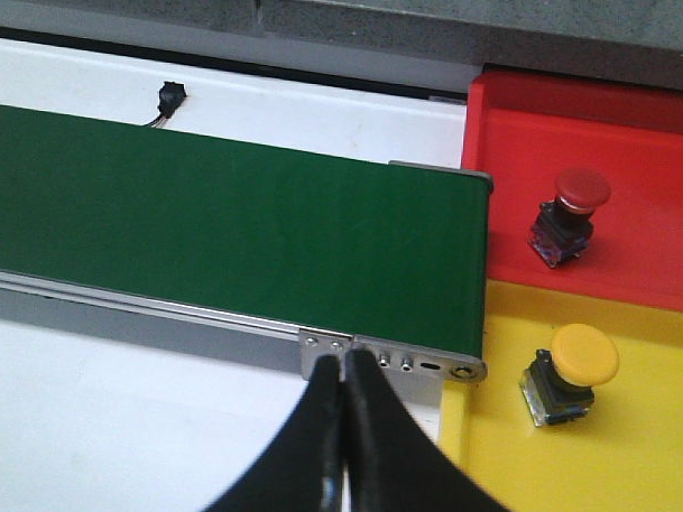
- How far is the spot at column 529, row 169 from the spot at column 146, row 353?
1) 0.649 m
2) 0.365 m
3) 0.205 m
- 2) 0.365 m
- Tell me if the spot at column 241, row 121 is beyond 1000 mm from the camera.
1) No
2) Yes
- 1) No
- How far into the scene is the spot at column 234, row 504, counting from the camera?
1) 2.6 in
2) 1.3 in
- 1) 2.6 in
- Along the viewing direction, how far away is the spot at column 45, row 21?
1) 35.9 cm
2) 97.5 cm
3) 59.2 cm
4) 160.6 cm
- 3) 59.2 cm
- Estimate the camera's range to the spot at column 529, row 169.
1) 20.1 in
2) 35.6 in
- 1) 20.1 in
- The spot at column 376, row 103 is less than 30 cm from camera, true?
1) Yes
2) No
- 2) No
